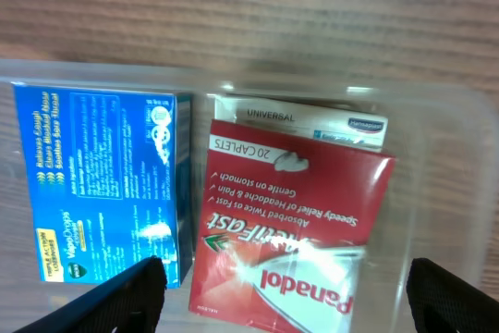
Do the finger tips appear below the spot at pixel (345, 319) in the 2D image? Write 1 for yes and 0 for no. 0
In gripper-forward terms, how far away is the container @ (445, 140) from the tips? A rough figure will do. approximately 0.10 m
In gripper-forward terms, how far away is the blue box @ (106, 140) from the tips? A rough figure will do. approximately 0.07 m
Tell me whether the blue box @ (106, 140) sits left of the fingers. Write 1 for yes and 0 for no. 1
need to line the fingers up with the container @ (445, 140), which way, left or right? right
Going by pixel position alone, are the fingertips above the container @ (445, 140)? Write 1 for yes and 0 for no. 0
